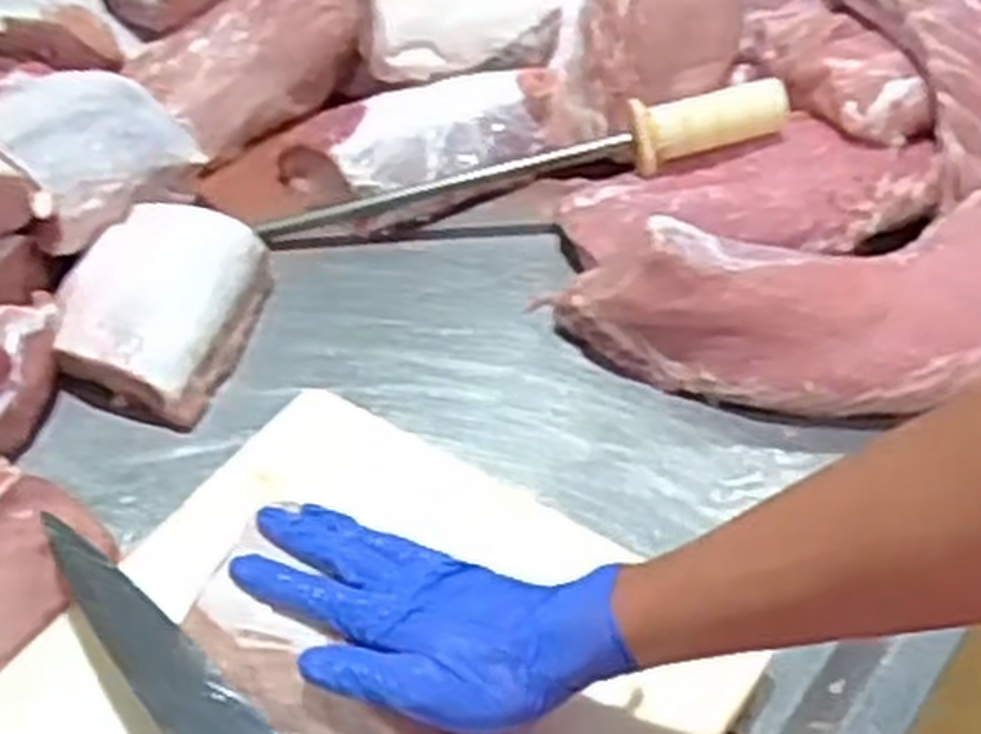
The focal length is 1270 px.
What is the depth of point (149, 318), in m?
0.774
